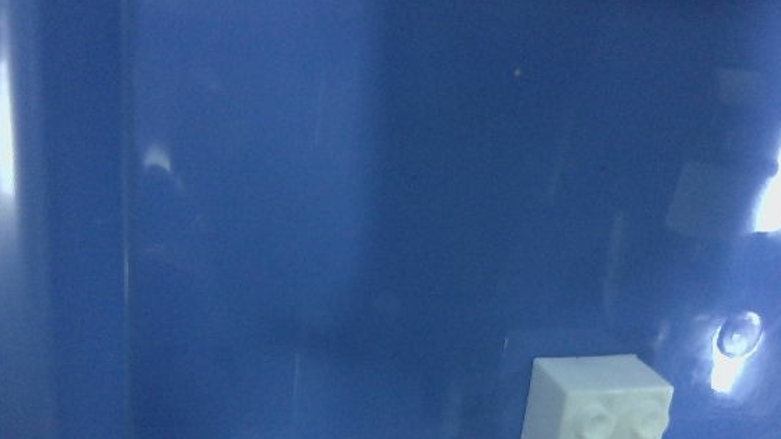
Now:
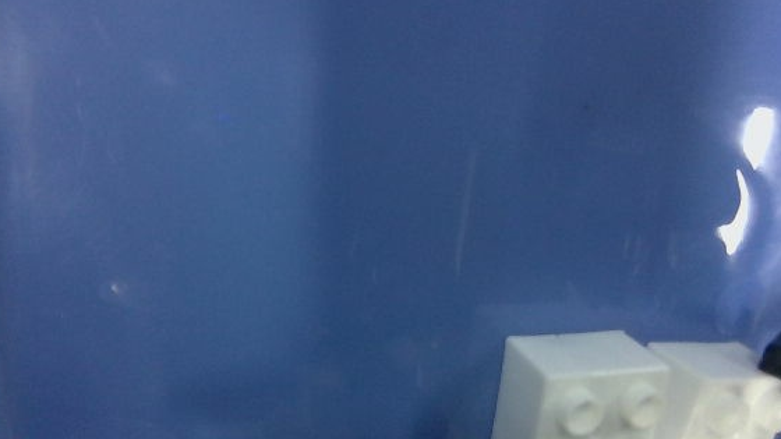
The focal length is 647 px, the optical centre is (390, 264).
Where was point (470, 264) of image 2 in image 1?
[505, 296]
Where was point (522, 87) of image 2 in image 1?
[551, 153]
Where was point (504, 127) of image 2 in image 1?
[535, 185]
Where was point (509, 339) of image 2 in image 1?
[536, 360]
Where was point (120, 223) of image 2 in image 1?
[227, 260]
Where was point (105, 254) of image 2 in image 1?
[214, 284]
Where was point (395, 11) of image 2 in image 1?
[449, 95]
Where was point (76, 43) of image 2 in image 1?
[203, 123]
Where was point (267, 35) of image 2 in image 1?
[348, 115]
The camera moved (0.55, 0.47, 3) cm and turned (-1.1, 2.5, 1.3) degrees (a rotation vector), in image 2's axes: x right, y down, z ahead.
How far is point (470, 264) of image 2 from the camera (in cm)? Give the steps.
Same point in image 1: (505, 296)
Lens distortion: small
With the camera's turn undone = (505, 296) rotated by (1.1, -2.5, -1.3) degrees = (477, 281)
Shift in y = 281 - 264 = 17 px
Pixels from centre = 281 - 264 = 17 px
Depth = (focal length × move down - pixels from centre × move ahead) / shift = (647 × 0.47 - 17 × 3) / 17 = (304.09 - 51) / 17 = 253.09 / 17 = 14.9 cm
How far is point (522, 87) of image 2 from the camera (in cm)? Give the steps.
Same point in image 1: (551, 153)
Lens distortion: small
With the camera's turn undone = (551, 153) rotated by (1.1, -2.5, -1.3) degrees = (519, 138)
Shift in y = 138 - 87 = 51 px
Pixels from centre = 138 - 264 = -126 px
Depth = (focal length × move down - pixels from centre × move ahead) / shift = (647 × 0.47 - (-126) × 3) / 51 = (304.09 - (-378)) / 51 = 682.09 / 51 = 13.4 cm
